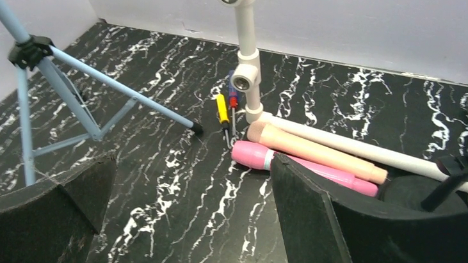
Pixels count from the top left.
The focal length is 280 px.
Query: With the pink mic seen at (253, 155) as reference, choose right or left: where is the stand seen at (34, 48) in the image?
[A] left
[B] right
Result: [A]
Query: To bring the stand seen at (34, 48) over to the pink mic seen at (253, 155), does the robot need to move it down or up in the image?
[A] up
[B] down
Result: [B]
